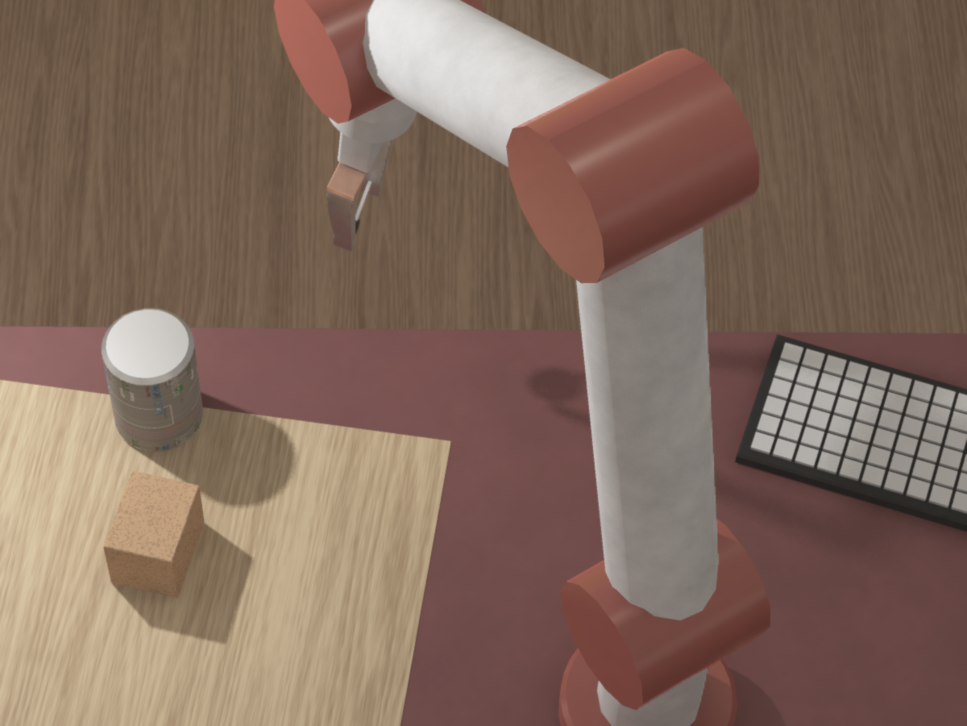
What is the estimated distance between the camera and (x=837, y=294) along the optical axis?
10.207 ft

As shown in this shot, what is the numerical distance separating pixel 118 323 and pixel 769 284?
1.304 m

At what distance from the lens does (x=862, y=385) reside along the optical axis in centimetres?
209.2

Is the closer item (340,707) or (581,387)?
(340,707)

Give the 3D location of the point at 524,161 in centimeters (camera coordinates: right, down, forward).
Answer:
(2.4, -12.0, 147.4)

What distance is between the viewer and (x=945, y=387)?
209.3 centimetres

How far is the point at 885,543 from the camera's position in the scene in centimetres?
202.4

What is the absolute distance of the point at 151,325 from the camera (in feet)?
6.534

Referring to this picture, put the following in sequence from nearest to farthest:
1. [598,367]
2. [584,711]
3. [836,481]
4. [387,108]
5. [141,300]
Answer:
[598,367]
[387,108]
[584,711]
[836,481]
[141,300]

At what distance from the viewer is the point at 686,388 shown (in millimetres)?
1575

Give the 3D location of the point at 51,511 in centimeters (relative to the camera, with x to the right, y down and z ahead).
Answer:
(-35.4, 12.1, 202.1)

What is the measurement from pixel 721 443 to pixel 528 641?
0.818 ft

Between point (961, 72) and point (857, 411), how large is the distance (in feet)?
4.438

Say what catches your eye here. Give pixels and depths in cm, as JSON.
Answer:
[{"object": "box", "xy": [154, 534], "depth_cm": 194.2}]

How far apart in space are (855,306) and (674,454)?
1535 millimetres

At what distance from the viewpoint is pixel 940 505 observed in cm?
202.9

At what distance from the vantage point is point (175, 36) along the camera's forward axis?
10.884 feet

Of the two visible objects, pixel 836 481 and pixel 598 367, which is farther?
pixel 836 481
